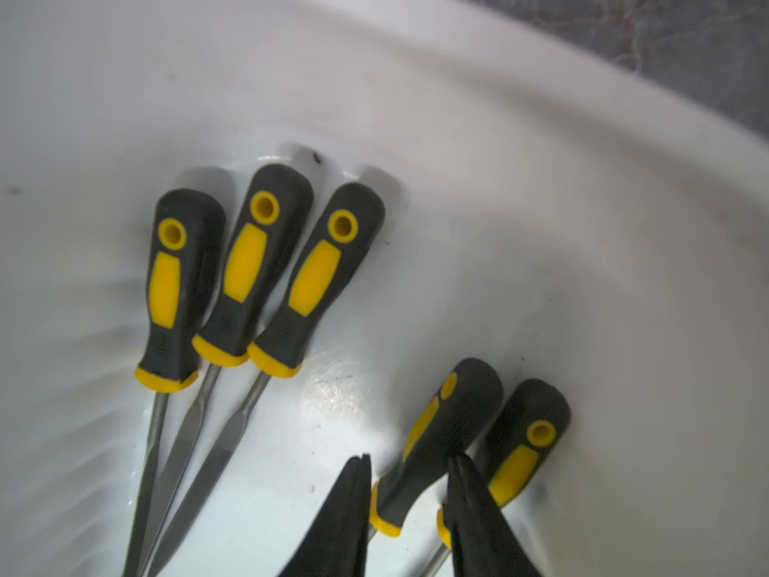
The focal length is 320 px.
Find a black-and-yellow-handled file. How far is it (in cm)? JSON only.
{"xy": [349, 223], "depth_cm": 9.3}
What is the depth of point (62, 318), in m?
0.08
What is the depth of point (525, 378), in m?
0.11
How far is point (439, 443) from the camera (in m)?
0.10
